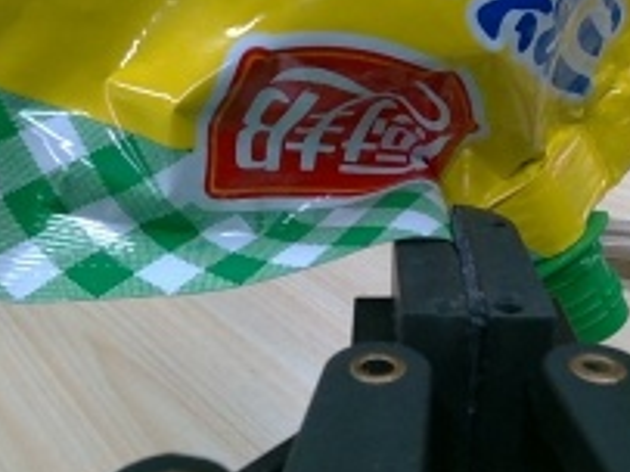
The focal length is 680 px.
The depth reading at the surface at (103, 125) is 107 mm.
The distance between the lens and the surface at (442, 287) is 84 mm.
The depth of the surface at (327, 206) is 97 mm.
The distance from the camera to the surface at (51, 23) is 101 mm.
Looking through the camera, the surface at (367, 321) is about 93 mm away.
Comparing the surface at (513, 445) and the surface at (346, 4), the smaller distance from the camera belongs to the surface at (513, 445).
